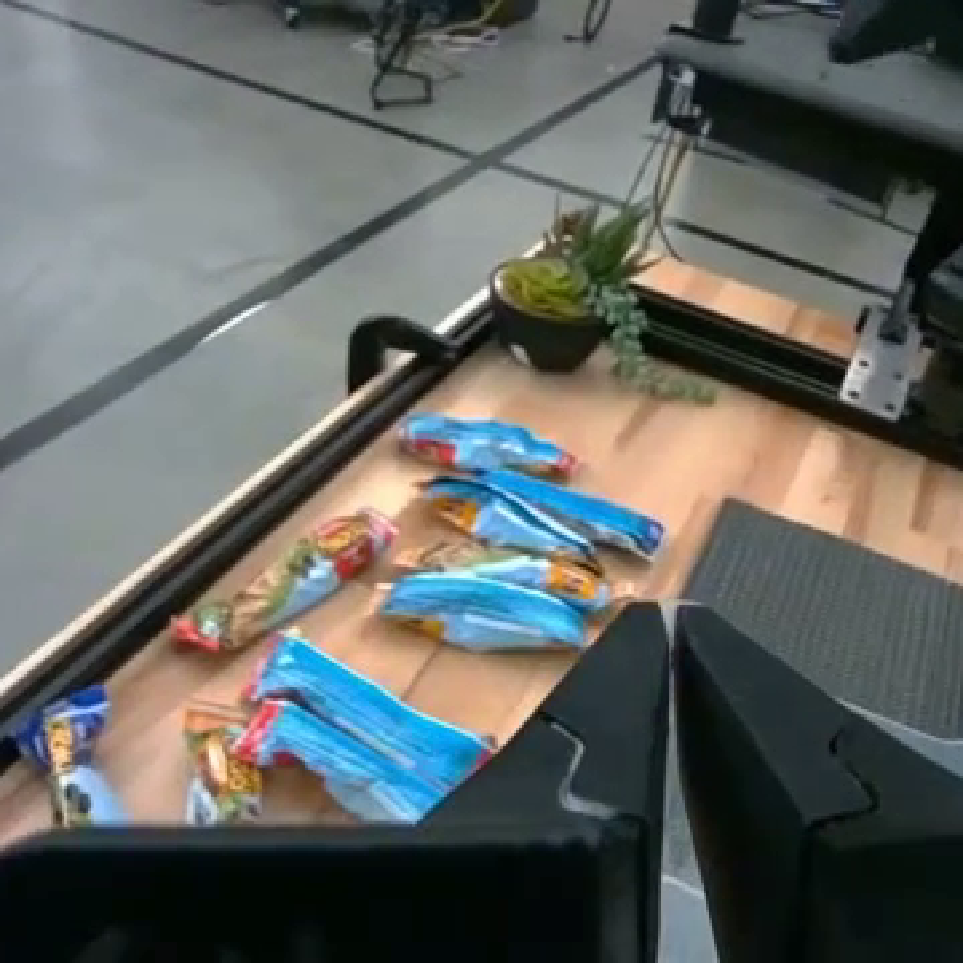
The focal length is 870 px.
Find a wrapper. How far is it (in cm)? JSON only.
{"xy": [343, 547], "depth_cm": 49.2}
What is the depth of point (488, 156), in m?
3.125
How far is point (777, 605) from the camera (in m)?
0.540
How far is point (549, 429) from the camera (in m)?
0.640
